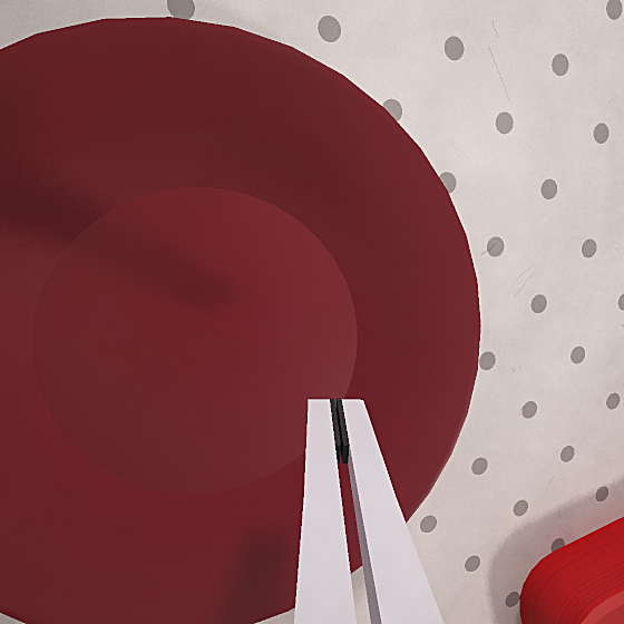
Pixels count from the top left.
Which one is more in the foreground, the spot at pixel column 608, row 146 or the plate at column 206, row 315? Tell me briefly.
I'd say the plate at column 206, row 315.
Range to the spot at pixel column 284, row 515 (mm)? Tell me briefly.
It's about 158mm away.
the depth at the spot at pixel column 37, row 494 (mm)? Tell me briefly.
Around 134mm.
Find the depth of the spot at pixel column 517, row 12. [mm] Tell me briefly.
It's about 163mm away.
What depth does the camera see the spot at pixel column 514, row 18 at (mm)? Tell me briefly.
I'd say 163mm.
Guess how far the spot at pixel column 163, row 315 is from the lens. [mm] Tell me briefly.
That's 142mm.
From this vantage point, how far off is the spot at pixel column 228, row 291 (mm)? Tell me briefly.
Roughly 146mm from the viewpoint.
